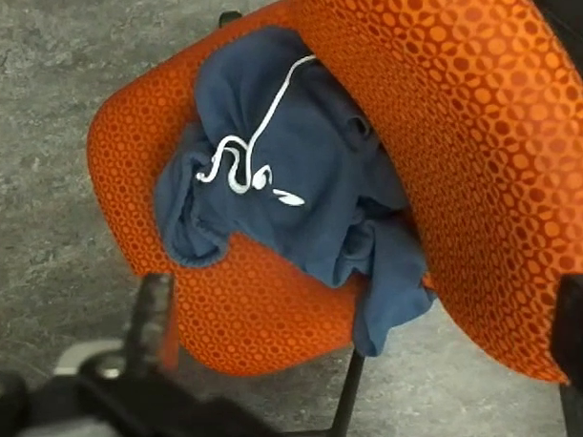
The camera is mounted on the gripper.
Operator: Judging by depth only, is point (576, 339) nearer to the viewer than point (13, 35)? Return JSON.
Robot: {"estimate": true}
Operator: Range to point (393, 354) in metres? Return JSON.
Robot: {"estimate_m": 1.60}
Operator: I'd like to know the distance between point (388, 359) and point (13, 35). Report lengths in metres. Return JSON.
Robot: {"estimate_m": 1.10}
